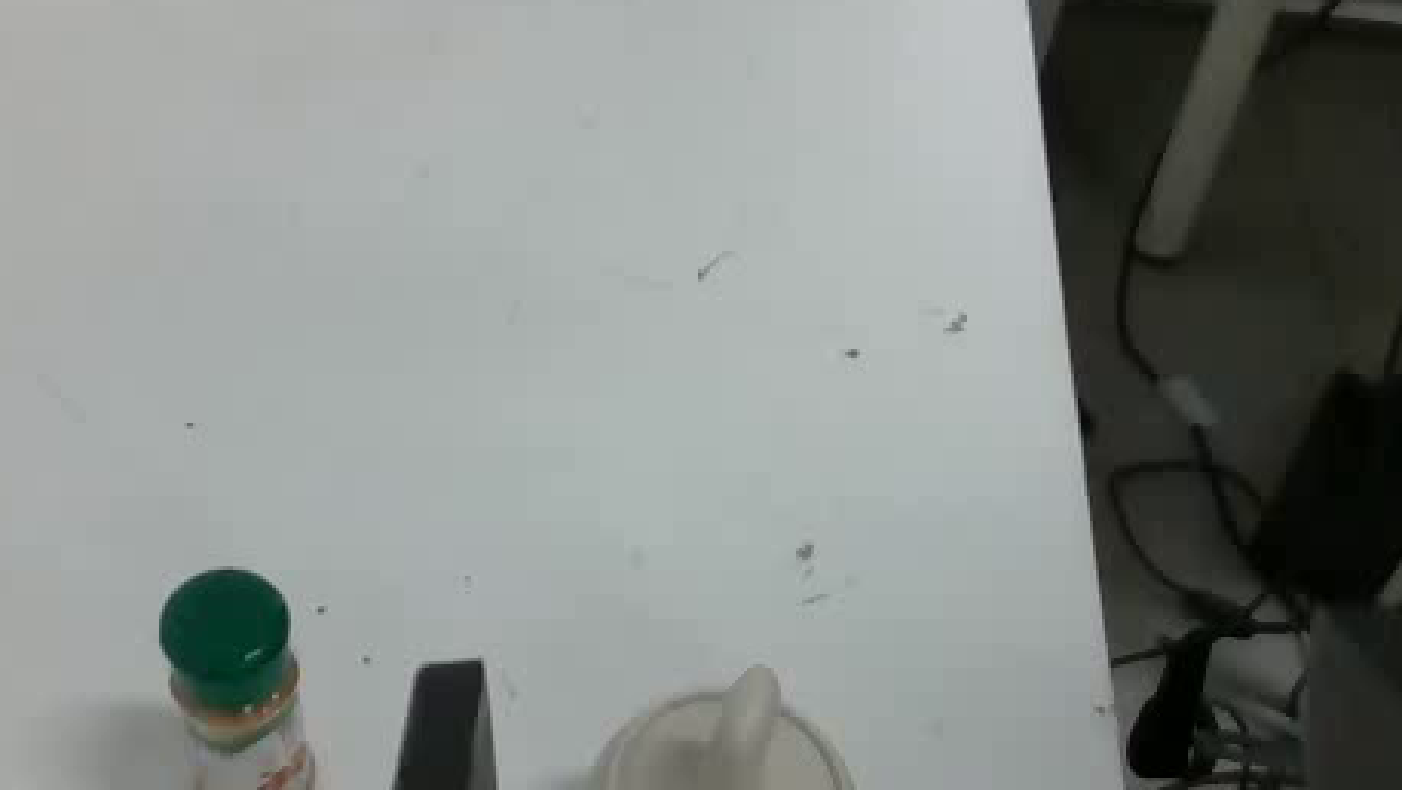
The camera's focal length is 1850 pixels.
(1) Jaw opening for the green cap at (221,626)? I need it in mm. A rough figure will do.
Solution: 35 millimeters
